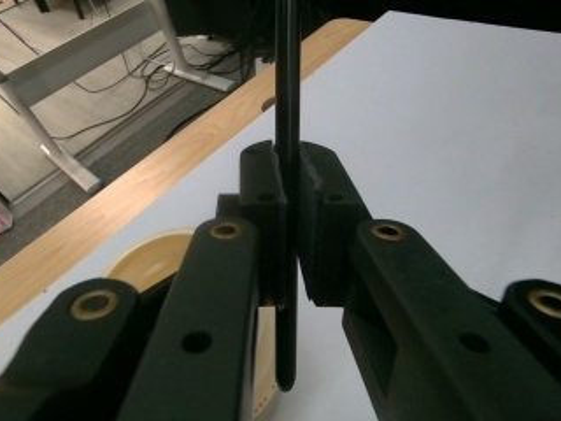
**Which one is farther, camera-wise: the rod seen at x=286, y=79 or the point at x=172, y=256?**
point at x=172, y=256

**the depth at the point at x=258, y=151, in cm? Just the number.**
11.2

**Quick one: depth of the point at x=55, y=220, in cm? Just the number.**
147.8

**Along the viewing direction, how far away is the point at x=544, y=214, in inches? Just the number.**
12.0

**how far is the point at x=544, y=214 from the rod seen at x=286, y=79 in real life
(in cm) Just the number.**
29.0

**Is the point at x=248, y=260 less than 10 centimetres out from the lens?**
Yes.

